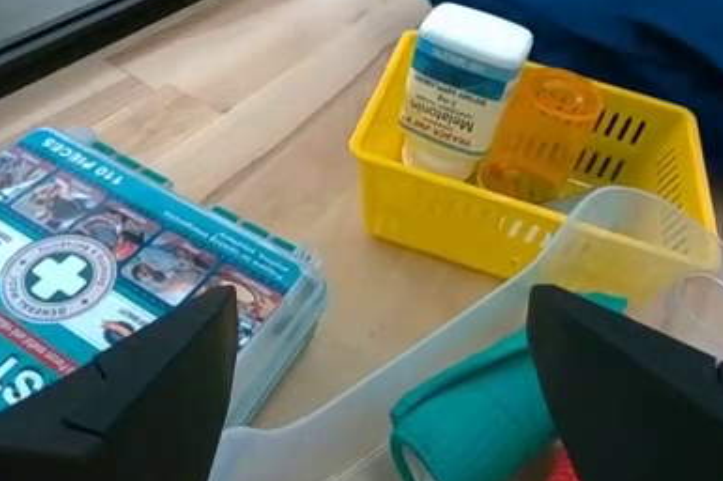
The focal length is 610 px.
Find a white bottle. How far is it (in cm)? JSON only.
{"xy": [474, 46], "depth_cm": 26.3}
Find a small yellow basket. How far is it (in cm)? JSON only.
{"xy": [436, 215], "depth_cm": 26.2}
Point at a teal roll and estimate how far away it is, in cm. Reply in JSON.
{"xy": [470, 419], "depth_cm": 20.0}
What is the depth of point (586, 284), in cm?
24.4
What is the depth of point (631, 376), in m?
0.075
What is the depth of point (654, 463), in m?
0.071
